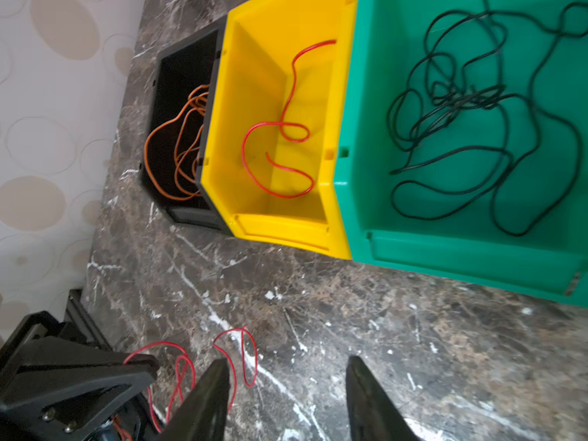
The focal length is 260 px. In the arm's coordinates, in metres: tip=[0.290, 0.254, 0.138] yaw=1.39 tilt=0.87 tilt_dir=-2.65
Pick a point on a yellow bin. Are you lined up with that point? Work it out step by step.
Yellow bin: at (273, 28)
Where the gripper would land if it went straight down: (382, 321)
Gap right in the picture: about -0.056 m
Gap up in the picture: about 0.224 m
Picture right, in the arm's axes = (cos(yaw), sin(yaw)) = (cos(1.39), sin(1.39)) = (0.180, 0.984)
Picture up, in the arm's axes = (-sin(yaw), cos(yaw)) = (-0.984, 0.180)
Move = gap right * picture right + gap up * picture up = -0.056 * (0.180, 0.984) + 0.224 * (-0.984, 0.180) = (-0.230, -0.015) m
Goal = tip + move = (0.290, 0.254) + (-0.230, -0.015) = (0.060, 0.239) m
Distance to move = sqrt((-0.230)^2 + (-0.015)^2) = 0.230 m
Lined up (within 0.02 m)? 0.230 >= 0.02, so no
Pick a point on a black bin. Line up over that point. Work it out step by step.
Black bin: at (189, 60)
Where the gripper would land if it went straight down: (382, 321)
Gap right in the picture: about -0.170 m
Gap up in the picture: about 0.250 m
Picture right, in the arm's axes = (cos(yaw), sin(yaw)) = (cos(1.39), sin(1.39)) = (0.180, 0.984)
Picture up, in the arm's axes = (-sin(yaw), cos(yaw)) = (-0.984, 0.180)
Move = gap right * picture right + gap up * picture up = -0.170 * (0.180, 0.984) + 0.250 * (-0.984, 0.180) = (-0.277, -0.122) m
Goal = tip + move = (0.290, 0.254) + (-0.277, -0.122) = (0.013, 0.132) m
Distance to move = sqrt((-0.277)^2 + (-0.122)^2) = 0.303 m
Lined up to begin with (within 0.02 m)? 0.303 >= 0.02, so no
